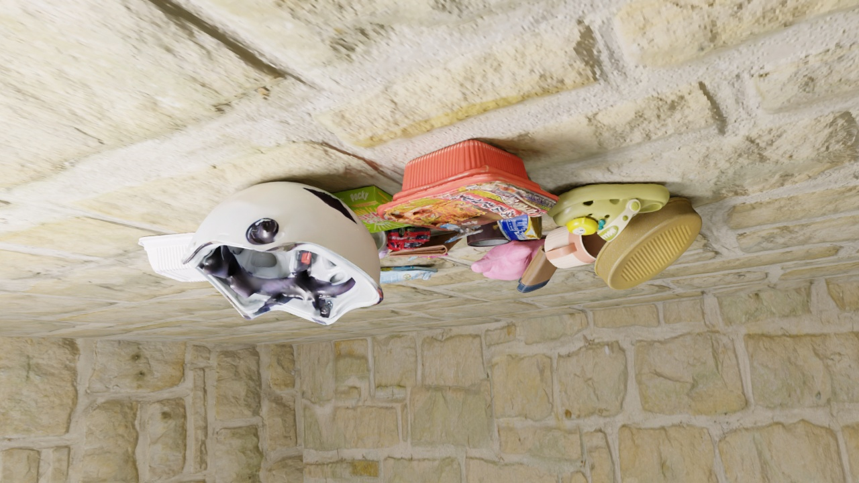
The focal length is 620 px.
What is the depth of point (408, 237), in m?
1.026
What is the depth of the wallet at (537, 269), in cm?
122.9
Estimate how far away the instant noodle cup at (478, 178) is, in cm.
77.2
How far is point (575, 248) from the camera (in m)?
1.087
